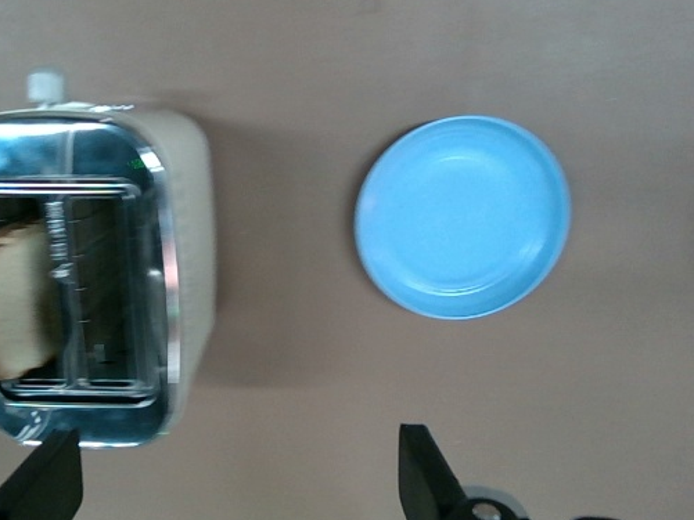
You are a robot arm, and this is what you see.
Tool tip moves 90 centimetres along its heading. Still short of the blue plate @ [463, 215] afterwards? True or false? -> False.
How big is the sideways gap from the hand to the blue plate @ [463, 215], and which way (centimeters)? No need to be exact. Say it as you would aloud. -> Right: nineteen centimetres.
